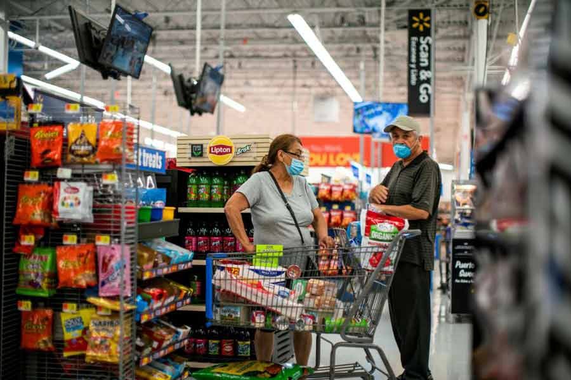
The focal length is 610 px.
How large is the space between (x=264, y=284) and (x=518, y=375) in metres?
2.50

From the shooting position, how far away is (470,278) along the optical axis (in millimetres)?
7625

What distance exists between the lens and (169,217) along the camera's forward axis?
153 inches

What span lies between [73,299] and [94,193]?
1.95 ft

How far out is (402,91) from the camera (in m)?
28.2

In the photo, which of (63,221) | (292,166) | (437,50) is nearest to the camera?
(63,221)

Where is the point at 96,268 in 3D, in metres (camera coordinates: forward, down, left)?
(3.25, 0.42, 1.01)

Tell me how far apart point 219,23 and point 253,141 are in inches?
562

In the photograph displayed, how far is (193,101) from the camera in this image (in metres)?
11.4

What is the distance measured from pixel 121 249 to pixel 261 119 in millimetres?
30222

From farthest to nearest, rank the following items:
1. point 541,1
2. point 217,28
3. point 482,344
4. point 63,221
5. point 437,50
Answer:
point 437,50 → point 217,28 → point 63,221 → point 482,344 → point 541,1

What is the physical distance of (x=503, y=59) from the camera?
69.1 inches

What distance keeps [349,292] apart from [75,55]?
18236 mm

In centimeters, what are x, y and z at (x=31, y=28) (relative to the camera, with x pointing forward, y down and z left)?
(1767, -468, 737)

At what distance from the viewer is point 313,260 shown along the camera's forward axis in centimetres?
372

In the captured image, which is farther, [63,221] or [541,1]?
[63,221]

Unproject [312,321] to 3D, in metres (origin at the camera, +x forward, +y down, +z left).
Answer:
(3.48, 0.75, -0.15)

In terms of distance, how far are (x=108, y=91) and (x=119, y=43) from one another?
2123 centimetres

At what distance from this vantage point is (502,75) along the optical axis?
434 centimetres

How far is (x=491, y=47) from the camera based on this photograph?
17438mm

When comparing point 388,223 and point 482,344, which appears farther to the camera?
point 388,223

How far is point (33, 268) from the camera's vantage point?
10.9ft
